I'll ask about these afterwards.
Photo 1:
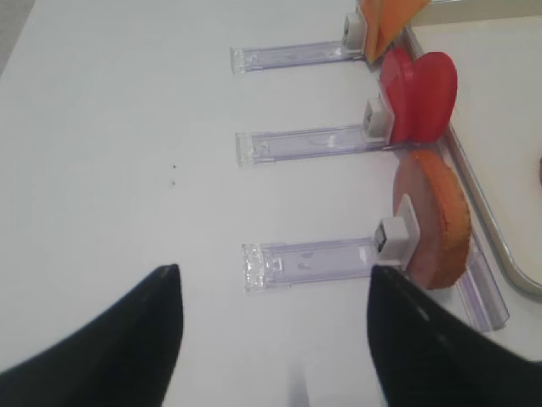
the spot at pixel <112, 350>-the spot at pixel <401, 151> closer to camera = the spot at pixel <112, 350>
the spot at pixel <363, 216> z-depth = 0.364 m
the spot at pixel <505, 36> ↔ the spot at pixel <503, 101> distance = 0.109 m
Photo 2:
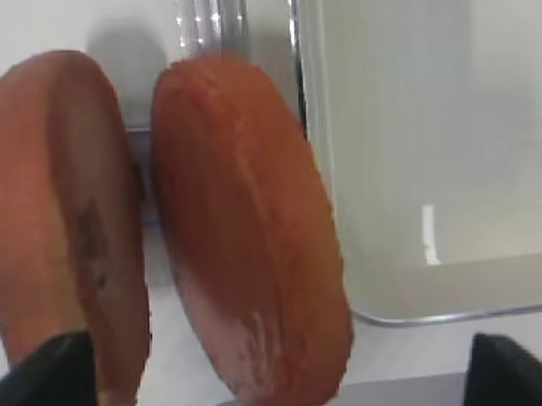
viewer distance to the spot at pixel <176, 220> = 0.213 m
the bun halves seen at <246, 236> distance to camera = 0.163 m
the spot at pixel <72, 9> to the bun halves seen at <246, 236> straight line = 0.110 m
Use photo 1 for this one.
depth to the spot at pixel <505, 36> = 0.479 m
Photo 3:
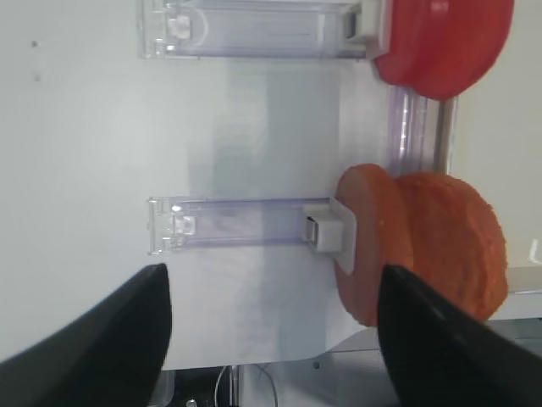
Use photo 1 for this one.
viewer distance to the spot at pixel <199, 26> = 0.533 m
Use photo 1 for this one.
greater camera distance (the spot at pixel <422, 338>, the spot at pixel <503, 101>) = the spot at pixel <503, 101>
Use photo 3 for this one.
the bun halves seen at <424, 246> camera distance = 0.249 m
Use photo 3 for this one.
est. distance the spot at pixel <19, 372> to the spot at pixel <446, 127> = 0.285 m
